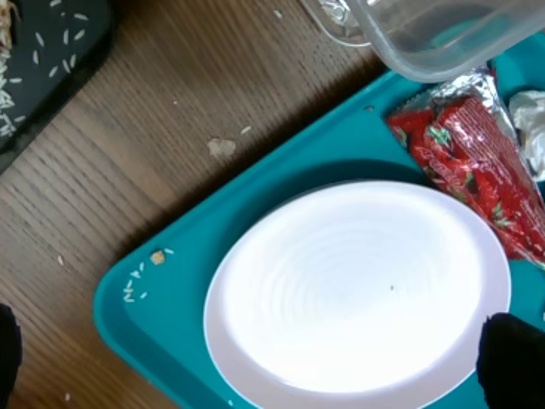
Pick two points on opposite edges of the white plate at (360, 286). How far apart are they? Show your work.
True size ≈ 18.5 cm
Opposite edges: (207, 303), (508, 303)
Apparent size = 508 − 207 = 301 px
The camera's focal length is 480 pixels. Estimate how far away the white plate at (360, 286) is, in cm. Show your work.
Distance from the camera = focal length × true size ÷ apparent size = 480 × 18.5 ÷ 301 = 29.5 cm
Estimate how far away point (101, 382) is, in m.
0.332
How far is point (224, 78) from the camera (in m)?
0.254
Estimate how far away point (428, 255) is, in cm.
29.3
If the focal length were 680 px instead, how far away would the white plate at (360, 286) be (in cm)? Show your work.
Distance from the camera = focal length × true size ÷ apparent size = 680 × 18.5 ÷ 301 = 41.8 cm
